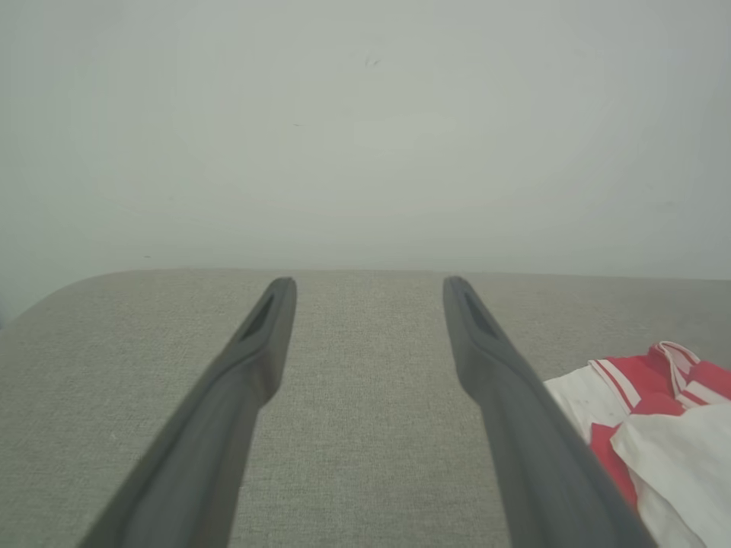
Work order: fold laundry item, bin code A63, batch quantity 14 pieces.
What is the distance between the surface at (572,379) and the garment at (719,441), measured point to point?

12.5 cm.

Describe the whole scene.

Two gripper fingers reach over a flat, fabric-textured surface with a plain wall behind it. A crumpled piece of cloth, which looks like clothing, lies at the lower right and is partly cut off by the edge of the photo. The rest of the surface looks empty.

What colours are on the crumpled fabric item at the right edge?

It is red and white.

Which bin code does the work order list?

The work order lists bin code A63.

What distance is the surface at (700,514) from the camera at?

17.2 cm.

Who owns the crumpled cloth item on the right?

Can't tell from the photo.

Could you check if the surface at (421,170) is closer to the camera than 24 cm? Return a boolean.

False

